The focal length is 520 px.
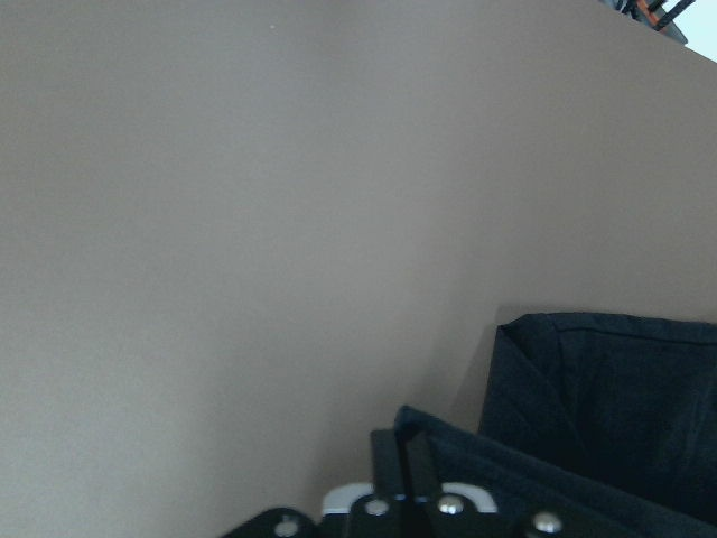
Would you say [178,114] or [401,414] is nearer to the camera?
[401,414]

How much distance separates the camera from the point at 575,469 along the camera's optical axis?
0.252 meters

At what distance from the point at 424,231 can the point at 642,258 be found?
15.2 cm

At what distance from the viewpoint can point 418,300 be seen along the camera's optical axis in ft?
0.956

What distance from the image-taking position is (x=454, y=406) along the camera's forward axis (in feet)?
0.894

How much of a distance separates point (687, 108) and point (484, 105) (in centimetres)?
17.0

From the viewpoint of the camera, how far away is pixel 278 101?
30.2 cm

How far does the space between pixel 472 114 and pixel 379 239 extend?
113mm

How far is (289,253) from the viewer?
0.908ft

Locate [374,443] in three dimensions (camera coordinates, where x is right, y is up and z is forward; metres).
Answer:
(0.004, -0.048, 0.147)

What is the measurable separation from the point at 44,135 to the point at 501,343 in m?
0.257

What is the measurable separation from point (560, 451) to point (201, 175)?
9.02 inches

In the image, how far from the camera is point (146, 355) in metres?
0.243

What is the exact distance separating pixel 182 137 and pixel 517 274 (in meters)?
0.205

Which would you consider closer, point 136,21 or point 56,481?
point 56,481

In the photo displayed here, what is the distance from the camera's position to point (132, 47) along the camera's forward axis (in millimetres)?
282

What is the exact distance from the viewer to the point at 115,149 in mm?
266

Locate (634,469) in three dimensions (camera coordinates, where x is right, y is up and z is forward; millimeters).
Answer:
(143, -103, 270)

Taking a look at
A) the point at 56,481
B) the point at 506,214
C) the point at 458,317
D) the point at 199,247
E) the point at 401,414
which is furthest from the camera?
the point at 506,214

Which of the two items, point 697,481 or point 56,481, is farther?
point 697,481

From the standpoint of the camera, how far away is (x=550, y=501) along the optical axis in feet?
0.573

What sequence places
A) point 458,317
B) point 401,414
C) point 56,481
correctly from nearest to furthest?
point 401,414
point 56,481
point 458,317

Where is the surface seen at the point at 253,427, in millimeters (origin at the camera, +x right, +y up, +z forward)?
(-50, -74, 247)
